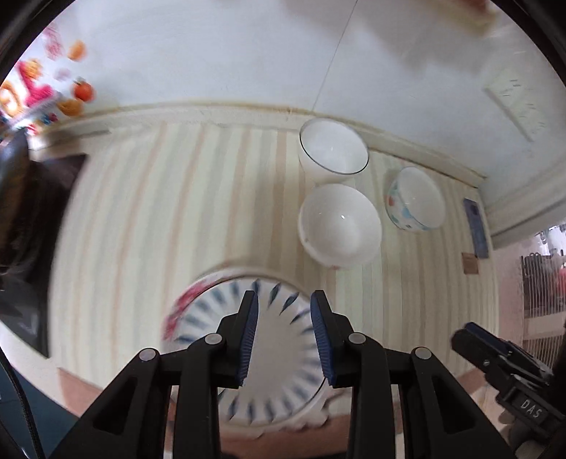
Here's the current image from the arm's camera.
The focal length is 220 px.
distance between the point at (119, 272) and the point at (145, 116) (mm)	297
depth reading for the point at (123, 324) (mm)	238
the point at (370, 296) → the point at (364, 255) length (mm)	72
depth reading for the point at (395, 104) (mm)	315
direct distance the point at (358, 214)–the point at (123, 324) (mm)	393
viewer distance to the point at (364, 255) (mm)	305
